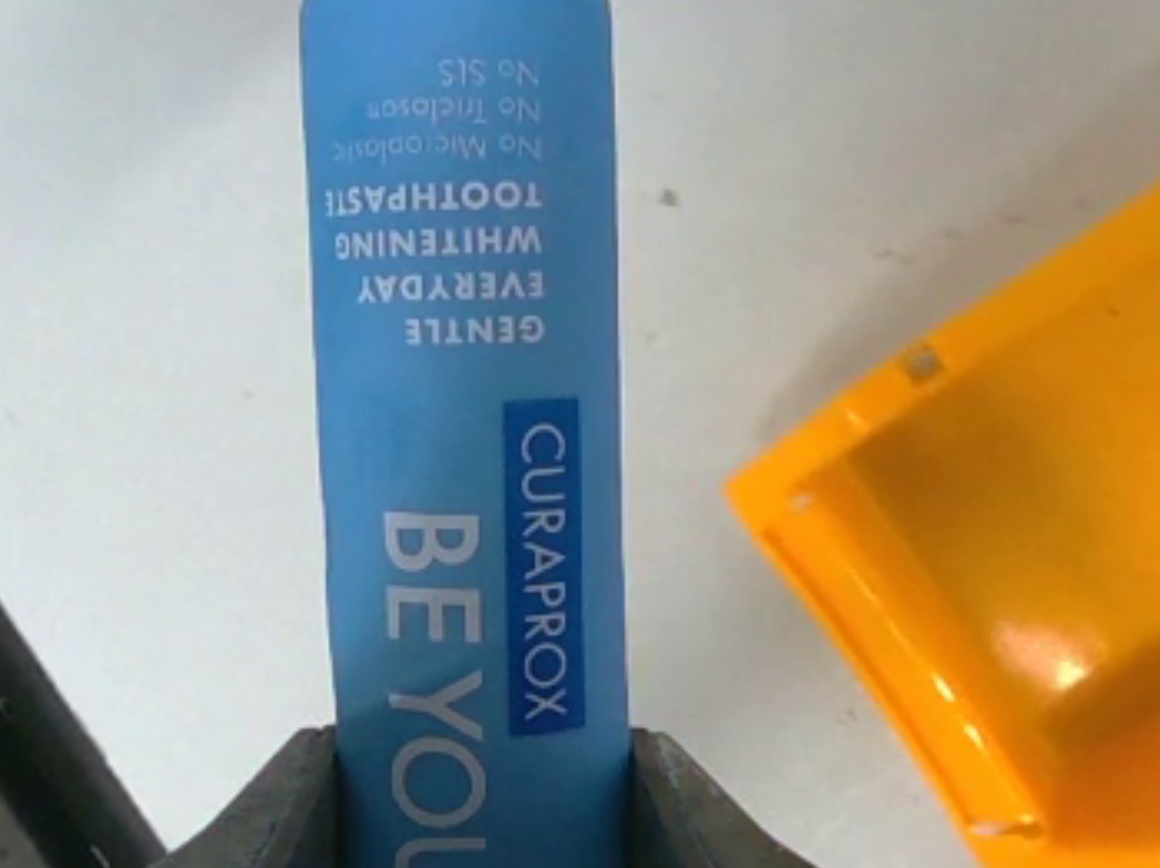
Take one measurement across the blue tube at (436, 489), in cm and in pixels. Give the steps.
True size ≈ 2.9 cm
Endpoints: (324, 492), (619, 485)
Apparent size = √((619 - 324)² + (492 - 485)²) = 295 px
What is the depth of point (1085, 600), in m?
0.324
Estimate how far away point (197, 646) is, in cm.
40.7
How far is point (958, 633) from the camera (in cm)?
32.0
